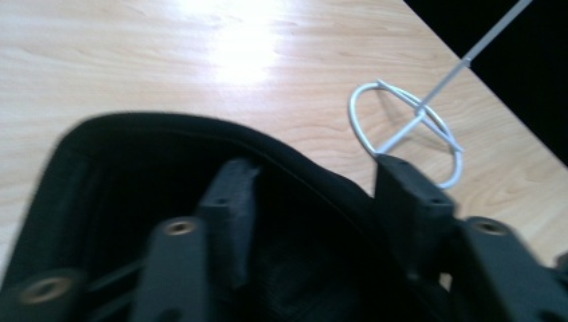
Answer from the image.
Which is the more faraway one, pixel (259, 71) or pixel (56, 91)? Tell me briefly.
Farther: pixel (259, 71)
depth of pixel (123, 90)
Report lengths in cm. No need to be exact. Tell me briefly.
Roughly 20cm.
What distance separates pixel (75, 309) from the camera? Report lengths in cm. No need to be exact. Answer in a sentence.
The camera is 5cm from pixel (75, 309).
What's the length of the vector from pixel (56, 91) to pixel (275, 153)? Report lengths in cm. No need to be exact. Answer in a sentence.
It's about 17cm.
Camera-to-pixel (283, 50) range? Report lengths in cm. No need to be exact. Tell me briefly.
30cm or so.
